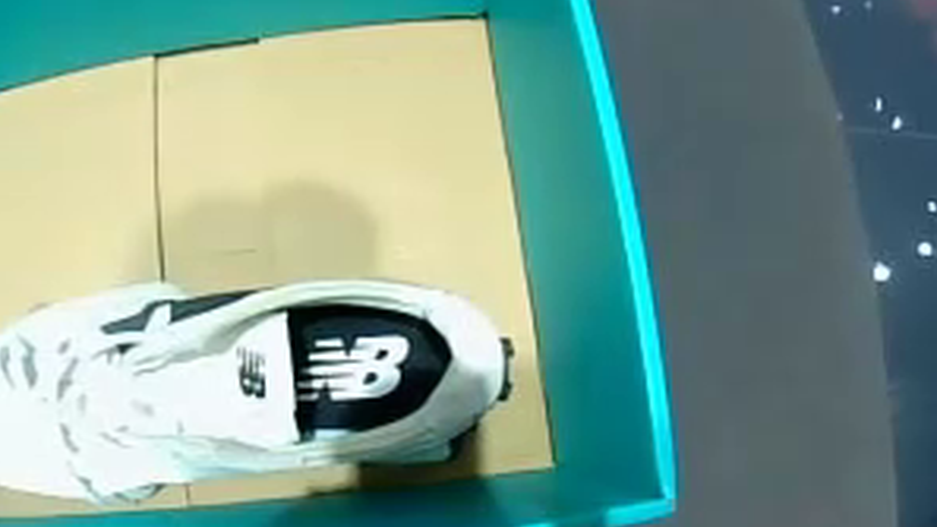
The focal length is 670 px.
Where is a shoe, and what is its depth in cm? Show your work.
Location: (134, 389)
Opposite edges: (216, 297), (238, 473)
Apparent size = √((238 − 216)² + (473 − 297)²) = 177 px
True size ≈ 7.5 cm
Distance = focal length × true size / apparent size = 670 × 7.5 / 177 = 28.4 cm
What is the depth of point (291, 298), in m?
0.270
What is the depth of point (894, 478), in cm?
43.3
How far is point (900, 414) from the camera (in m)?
0.441
